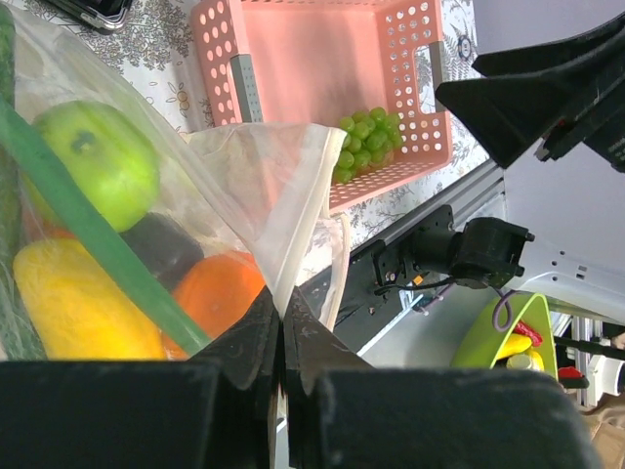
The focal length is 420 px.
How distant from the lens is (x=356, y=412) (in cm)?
3.2

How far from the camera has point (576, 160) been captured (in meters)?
0.747

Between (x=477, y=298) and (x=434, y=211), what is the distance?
0.790 ft

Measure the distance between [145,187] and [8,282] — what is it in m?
0.091

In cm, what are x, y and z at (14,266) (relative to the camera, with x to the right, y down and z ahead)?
(-16.1, 1.7, 21.5)

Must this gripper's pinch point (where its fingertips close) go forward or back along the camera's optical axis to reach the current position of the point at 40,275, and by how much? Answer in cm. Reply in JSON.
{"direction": "forward", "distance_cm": 5.9}

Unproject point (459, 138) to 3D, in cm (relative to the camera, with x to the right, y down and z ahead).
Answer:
(24.3, -16.0, 71.5)

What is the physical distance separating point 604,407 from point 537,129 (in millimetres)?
1482

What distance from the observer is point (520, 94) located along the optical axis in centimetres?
28.7

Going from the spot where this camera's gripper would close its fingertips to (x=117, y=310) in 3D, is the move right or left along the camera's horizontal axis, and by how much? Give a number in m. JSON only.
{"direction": "left", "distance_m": 0.089}

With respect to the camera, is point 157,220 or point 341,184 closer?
point 157,220

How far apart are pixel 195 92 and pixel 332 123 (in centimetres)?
18.0

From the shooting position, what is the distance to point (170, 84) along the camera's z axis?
0.361m

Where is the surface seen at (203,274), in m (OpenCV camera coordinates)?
(-0.066, 0.024, 0.251)

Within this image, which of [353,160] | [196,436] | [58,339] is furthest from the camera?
[353,160]

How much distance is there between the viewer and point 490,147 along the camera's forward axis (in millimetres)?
314

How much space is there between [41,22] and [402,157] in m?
0.418

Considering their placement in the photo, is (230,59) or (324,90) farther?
(324,90)

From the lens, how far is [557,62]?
349 millimetres

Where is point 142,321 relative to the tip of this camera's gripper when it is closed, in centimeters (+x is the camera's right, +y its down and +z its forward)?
(-7.7, 2.5, 6.3)

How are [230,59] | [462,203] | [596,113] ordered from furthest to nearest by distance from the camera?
[462,203], [230,59], [596,113]

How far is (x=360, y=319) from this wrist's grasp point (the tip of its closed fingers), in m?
0.432

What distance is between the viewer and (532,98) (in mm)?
284

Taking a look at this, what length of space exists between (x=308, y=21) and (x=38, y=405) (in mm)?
499

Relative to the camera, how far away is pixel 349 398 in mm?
33

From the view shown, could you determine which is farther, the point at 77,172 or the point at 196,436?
the point at 77,172

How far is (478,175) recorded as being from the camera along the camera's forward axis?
2.514 ft
